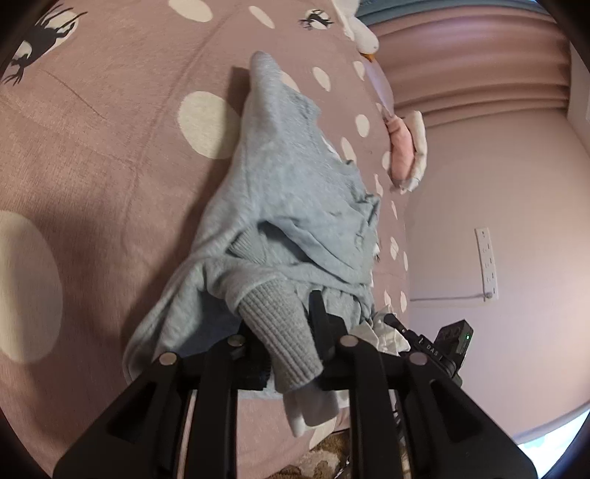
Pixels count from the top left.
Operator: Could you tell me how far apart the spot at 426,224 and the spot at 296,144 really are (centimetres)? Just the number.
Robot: 124.1
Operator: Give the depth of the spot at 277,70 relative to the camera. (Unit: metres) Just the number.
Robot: 0.169
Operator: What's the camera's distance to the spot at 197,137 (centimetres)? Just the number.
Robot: 15.1
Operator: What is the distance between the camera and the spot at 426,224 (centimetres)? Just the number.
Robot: 121.9
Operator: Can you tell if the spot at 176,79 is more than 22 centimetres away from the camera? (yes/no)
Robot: no
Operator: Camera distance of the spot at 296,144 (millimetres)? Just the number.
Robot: 267
